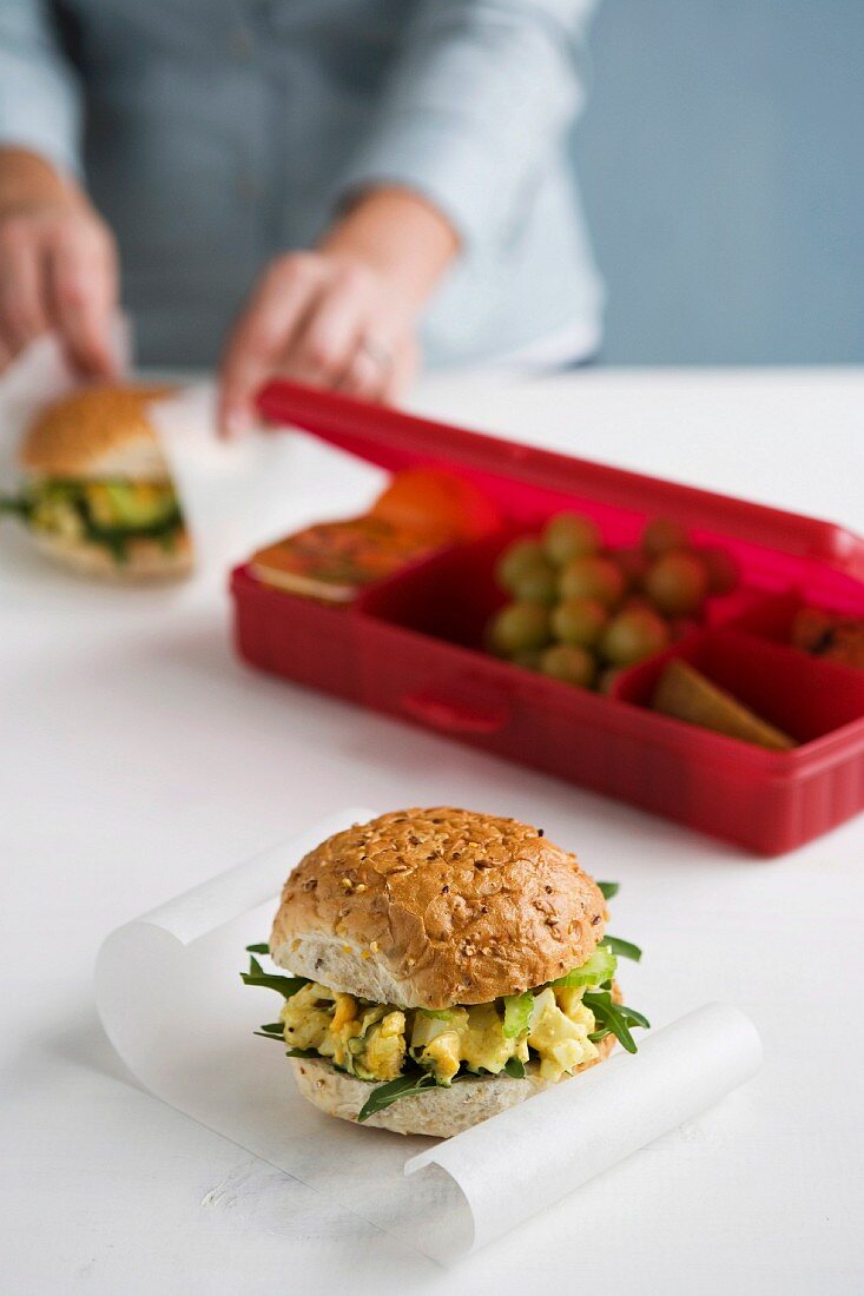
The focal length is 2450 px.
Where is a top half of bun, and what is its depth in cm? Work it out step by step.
Location: (436, 910)
Opposite edges: (278, 916), (605, 905)
Apparent span = √((605 - 278)² + (916 - 905)²) = 327 px
Physical span ≈ 9.3 cm
Distance from the camera = focal length · physical span / apparent span = 2450 · 9.3 / 327 = 69.7 cm
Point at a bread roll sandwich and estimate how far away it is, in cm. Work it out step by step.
Location: (441, 970)
Opposite edges: (246, 982), (635, 950)
Apparent span = √((635 - 246)² + (982 - 950)²) = 390 px
Physical span ≈ 11.1 cm
Distance from the camera = focal length · physical span / apparent span = 2450 · 11.1 / 390 = 69.7 cm
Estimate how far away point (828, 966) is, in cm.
79.0
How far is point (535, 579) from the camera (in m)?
0.966
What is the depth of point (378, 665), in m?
0.991
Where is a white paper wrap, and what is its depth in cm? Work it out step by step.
Location: (371, 1166)
Opposite edges: (96, 990), (641, 1145)
Apparent span = √((641 - 96)² + (1145 - 990)²) = 567 px
Physical span ≈ 16.3 cm
Distance from the camera = focal length · physical span / apparent span = 2450 · 16.3 / 567 = 70.4 cm
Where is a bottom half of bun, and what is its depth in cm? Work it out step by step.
Location: (426, 1103)
Opposite edges: (307, 1098), (607, 1057)
Apparent span = √((607 - 307)² + (1098 - 1057)²) = 303 px
Physical span ≈ 8.6 cm
Distance from the camera = focal length · physical span / apparent span = 2450 · 8.6 / 303 = 69.5 cm
